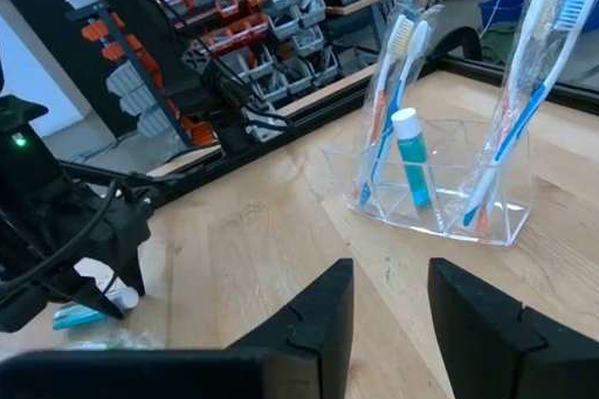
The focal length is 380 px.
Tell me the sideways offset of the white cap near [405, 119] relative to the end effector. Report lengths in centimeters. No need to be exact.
3 cm to the right.
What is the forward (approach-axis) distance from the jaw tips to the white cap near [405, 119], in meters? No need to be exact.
Roughly 0.23 m.
